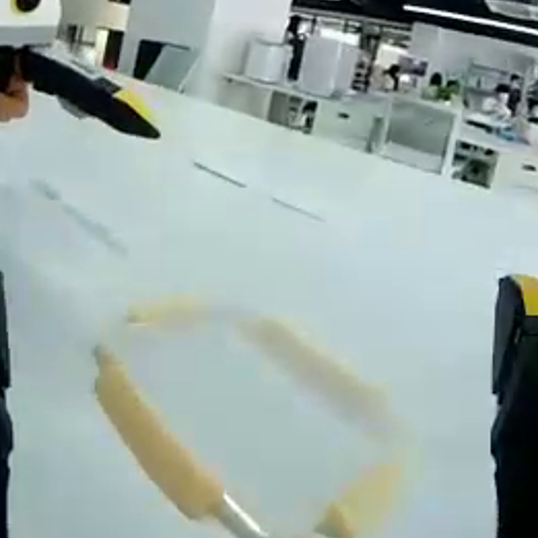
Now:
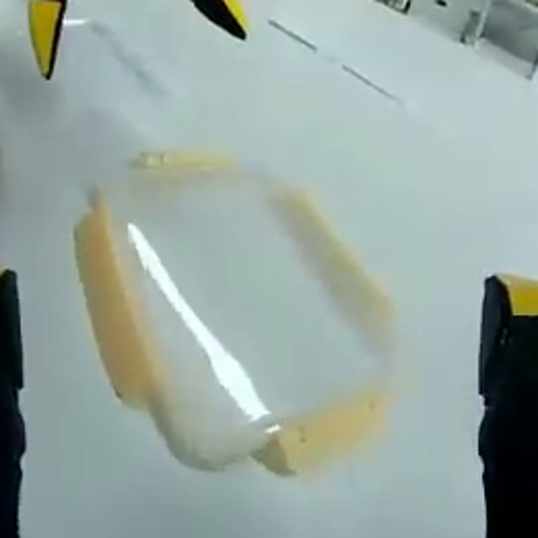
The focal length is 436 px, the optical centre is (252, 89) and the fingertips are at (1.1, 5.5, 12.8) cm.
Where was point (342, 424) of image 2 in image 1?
[376, 491]
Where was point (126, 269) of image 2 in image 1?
[153, 406]
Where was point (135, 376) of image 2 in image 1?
[193, 493]
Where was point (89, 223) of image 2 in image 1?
[105, 378]
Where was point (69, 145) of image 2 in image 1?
[57, 307]
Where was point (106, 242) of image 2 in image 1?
[126, 390]
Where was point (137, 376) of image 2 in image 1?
[195, 493]
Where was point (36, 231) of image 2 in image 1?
[56, 392]
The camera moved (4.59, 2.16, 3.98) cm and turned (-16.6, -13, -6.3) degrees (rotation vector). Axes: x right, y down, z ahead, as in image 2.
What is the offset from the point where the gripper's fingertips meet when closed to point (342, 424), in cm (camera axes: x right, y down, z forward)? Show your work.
Match in image 1: (376, 491)
Lens distortion: too large to triangulate
Depth by eye ≈ 16.5 cm
Right of the camera ≈ 4.4 cm
Down from the camera ≈ 16.5 cm
Offset = (right, down, depth) - fingertips = (4.4, 16.5, 16.5) - (1.1, 5.5, 12.8) = (3.3, 11.0, 3.7) cm
Between the fingers? no
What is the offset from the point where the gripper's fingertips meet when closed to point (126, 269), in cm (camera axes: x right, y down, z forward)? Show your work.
Match in image 1: (153, 406)
Lens distortion: too large to triangulate
Depth by eye ≈ 22.6 cm
Right of the camera ≈ -7.2 cm
Down from the camera ≈ 10.2 cm
Offset = (right, down, depth) - fingertips = (-7.2, 10.2, 22.6) - (1.1, 5.5, 12.8) = (-8.3, 4.7, 9.8) cm
Between the fingers? no
